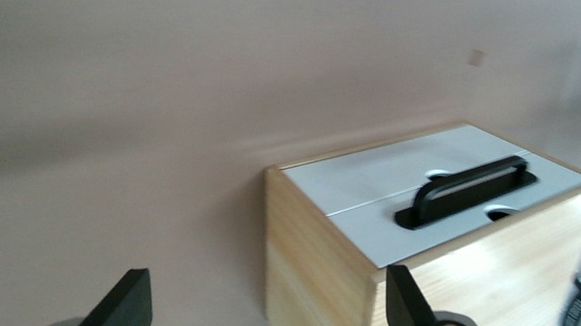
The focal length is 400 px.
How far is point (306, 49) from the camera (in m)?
0.443
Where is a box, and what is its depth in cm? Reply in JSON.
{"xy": [502, 273], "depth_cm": 40.1}
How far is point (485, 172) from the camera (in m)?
0.412
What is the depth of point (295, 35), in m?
0.431
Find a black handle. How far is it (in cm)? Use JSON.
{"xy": [444, 196], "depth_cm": 38.7}
